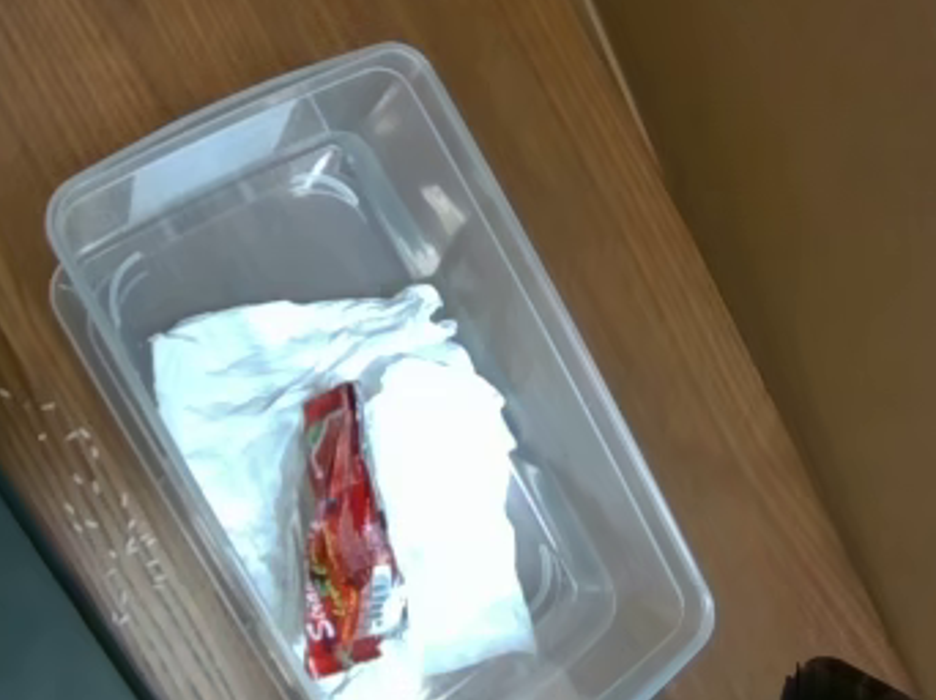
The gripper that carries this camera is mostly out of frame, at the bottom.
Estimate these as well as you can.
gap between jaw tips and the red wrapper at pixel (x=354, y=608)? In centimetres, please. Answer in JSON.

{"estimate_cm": 32.3}

